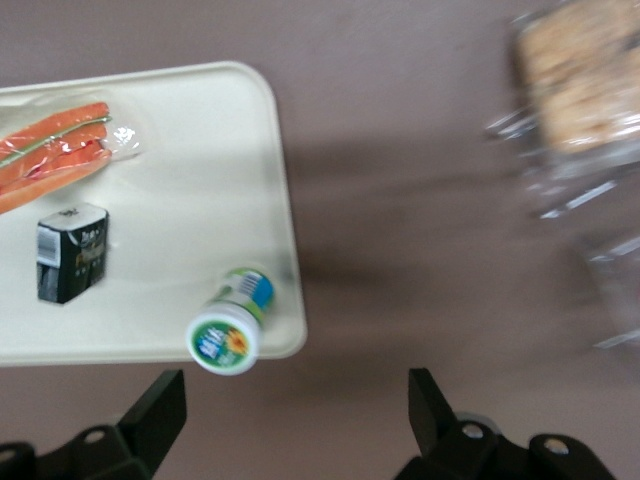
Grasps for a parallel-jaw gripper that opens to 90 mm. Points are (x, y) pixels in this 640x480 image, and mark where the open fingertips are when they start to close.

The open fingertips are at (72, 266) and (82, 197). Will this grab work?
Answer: No

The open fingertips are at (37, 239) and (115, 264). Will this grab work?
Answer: Yes

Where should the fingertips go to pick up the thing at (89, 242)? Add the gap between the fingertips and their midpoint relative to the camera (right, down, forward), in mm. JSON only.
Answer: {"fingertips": [[34, 243], [116, 282]], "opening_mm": 76, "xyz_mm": [-219, 20, 337]}

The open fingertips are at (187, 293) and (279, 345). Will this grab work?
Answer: Yes

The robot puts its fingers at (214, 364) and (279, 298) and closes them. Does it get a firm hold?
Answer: Yes

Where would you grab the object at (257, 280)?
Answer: [[188, 302], [274, 343]]

